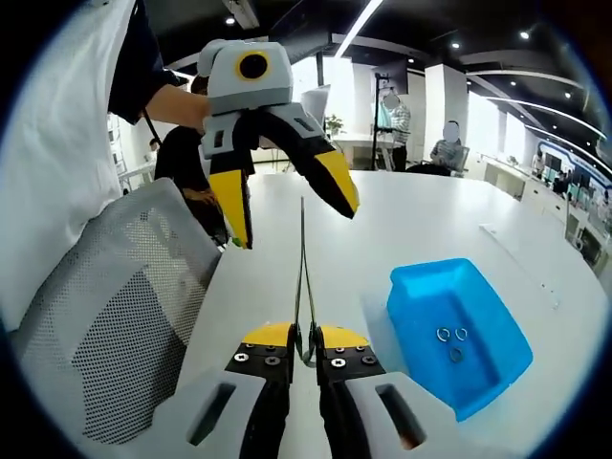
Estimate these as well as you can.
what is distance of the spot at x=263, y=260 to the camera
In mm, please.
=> 299 millimeters
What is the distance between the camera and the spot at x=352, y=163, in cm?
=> 283.6 centimeters
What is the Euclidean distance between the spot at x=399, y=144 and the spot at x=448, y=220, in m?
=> 2.039 meters
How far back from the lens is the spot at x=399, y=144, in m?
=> 2.013 meters
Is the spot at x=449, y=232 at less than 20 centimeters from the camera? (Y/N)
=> N
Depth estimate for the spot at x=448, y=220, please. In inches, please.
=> 15.5 inches
